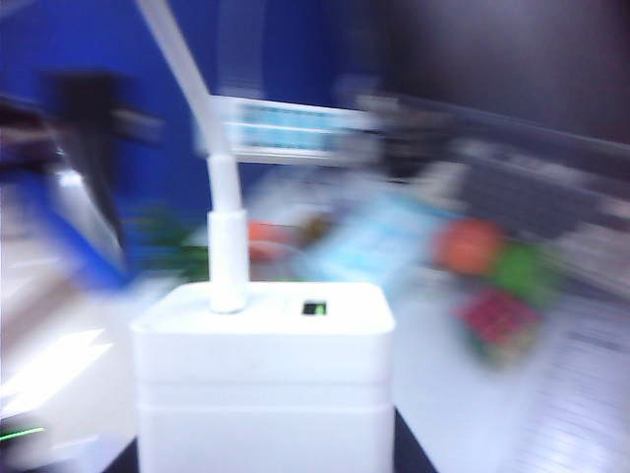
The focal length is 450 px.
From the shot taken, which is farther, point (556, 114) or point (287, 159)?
point (287, 159)

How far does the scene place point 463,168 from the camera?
2.150 feet

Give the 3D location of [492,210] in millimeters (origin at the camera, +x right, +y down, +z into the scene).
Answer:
(226, -33, 589)

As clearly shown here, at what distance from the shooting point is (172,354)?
0.248 ft

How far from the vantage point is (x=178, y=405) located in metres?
0.076

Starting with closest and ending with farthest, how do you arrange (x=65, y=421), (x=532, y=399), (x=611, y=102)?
(x=611, y=102) → (x=532, y=399) → (x=65, y=421)

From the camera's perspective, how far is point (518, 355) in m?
0.493

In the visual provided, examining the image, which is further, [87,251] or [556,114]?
[87,251]

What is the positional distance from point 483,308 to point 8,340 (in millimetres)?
809

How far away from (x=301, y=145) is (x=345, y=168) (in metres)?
0.087

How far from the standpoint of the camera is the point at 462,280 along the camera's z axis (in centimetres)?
57.7

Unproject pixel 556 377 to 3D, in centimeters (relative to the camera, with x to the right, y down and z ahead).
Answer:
(24.4, 14.7, 46.5)

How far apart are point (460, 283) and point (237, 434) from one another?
535 millimetres

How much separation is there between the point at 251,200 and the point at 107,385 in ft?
1.251

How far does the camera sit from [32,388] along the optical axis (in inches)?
27.60

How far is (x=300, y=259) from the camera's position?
2.108 feet

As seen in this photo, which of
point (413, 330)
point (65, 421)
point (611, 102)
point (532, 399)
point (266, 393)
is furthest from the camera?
point (65, 421)

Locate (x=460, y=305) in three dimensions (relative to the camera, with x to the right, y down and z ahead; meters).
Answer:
(0.173, 0.088, 0.558)

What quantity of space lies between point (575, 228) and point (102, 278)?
2.167 feet

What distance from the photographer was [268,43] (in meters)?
0.714

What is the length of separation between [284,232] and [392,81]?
26.5 centimetres

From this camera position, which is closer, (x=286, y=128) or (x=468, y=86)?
(x=468, y=86)

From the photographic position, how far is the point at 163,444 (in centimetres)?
7.6
